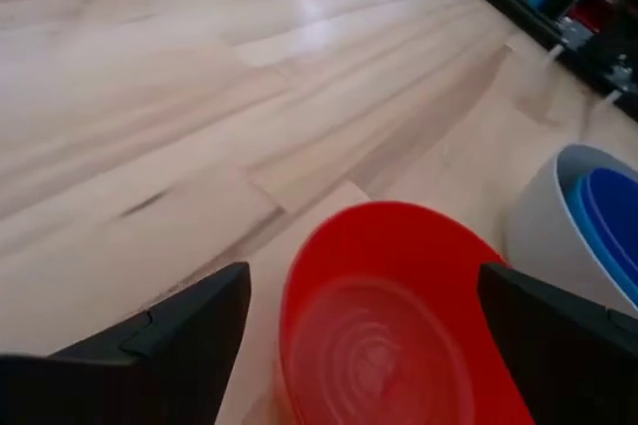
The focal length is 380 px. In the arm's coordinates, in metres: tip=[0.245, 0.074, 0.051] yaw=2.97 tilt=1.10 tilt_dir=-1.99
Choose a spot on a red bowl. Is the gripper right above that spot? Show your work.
Red bowl: at (391, 360)
Going straight down, the gripper lands at: (290, 354)
Gap right in the image ~ 0.049 m
Gap up in the image ~ 0.005 m
Image right, in the arm's axes = (cos(yaw), sin(yaw)) = (cos(2.97), sin(2.97)) = (-0.985, 0.171)
Image up, in the arm's axes = (-sin(yaw), cos(yaw)) = (-0.171, -0.985)
Move = gap right * image right + gap up * image up = 0.049 * (-0.985, 0.171) + 0.005 * (-0.171, -0.985) = (-0.049, 0.003) m
Goal = tip + move = (0.245, 0.074) + (-0.049, 0.003) = (0.196, 0.077) m
Length of the move = sqrt((-0.049)**2 + 0.003**2) = 0.049 m
Lined up (within 0.02 m)? 0.049 >= 0.02, so no
